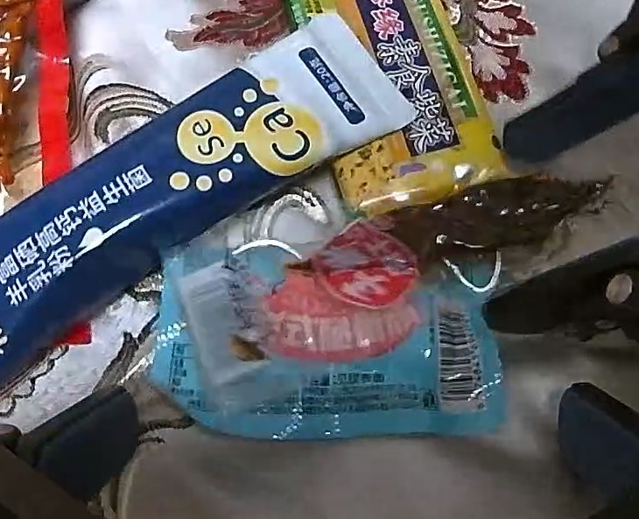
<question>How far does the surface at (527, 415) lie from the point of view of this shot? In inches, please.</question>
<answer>Approximately 6.0in.</answer>
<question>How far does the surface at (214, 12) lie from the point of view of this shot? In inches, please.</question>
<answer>Approximately 8.6in.</answer>
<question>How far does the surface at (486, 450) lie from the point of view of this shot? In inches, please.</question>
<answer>Approximately 5.9in.</answer>
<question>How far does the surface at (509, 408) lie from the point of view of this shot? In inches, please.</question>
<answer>Approximately 6.1in.</answer>
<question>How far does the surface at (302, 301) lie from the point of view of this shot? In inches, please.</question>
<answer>Approximately 6.7in.</answer>
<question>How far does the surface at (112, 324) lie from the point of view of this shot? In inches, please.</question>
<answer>Approximately 6.8in.</answer>
